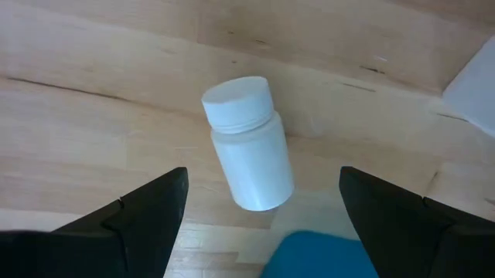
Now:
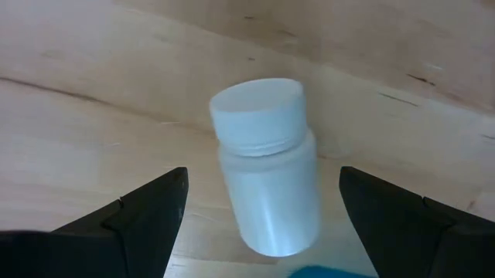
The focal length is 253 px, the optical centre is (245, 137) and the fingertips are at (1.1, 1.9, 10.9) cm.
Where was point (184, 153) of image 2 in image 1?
[188, 136]
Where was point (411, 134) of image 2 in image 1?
[372, 115]
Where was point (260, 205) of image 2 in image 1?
[242, 170]
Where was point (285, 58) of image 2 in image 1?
[260, 60]
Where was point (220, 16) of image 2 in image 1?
[209, 32]
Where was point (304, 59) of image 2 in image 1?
[275, 59]
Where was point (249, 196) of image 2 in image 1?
[234, 163]
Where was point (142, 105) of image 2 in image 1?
[155, 101]
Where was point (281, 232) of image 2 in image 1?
[261, 190]
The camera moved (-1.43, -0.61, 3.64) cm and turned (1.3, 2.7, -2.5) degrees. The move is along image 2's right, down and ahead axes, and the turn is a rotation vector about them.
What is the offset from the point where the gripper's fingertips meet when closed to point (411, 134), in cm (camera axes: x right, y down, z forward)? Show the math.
In image 1: (372, 115)
Lens distortion: small
Without the rotation = (372, 115) rotated by (-1.3, -2.7, 2.5) degrees = (358, 126)
Disparity in x = 358 - 411 = -53 px
Pixels from centre = 358 - 245 = 113 px
Depth = (focal length × move right - pixels from centre × move ahead) / disparity = (253 × (-1.43) - 113 × 3.64) / (-53) = (-361.79 - 411.32) / (-53) = -773.11 / (-53) = 14.6 cm
Right of the camera = (x - centre x) × depth / focal length = (411 - 245) × 14.6 / 253 = 9.6 cm
Down from the camera = (y - centre y) × depth / focal length = (134 - 137) × 14.6 / 253 = -0.2 cm
Offset = (right, down, depth) - fingertips = (9.6, -0.2, 14.6) - (1.1, 1.9, 10.9) = (8.5, -2.1, 3.7) cm
Is that point where the fingertips would close? no
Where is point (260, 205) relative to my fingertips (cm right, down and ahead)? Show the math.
In image 1: (242, 170)
Lens distortion: small
Without the rotation = (242, 170) rotated by (-1.3, -2.7, 2.5) degrees = (228, 175)
Disparity in x = 228 - 260 = -32 px
Pixels from centre = 228 - 245 = -17 px
Depth = (focal length × move right - pixels from centre × move ahead) / disparity = (253 × (-1.43) - (-17) × 3.64) / (-32) = (-361.79 - (-61.88)) / (-32) = -299.91 / (-32) = 9.4 cm
Right of the camera = (x - centre x) × depth / focal length = (260 - 245) × 9.4 / 253 = 0.6 cm
Down from the camera = (y - centre y) × depth / focal length = (205 - 137) × 9.4 / 253 = 2.5 cm
Offset = (right, down, depth) - fingertips = (0.6, 2.5, 9.4) - (1.1, 1.9, 10.9) = (-0.5, 0.6, -1.5) cm
Is that point where the fingertips would close? yes
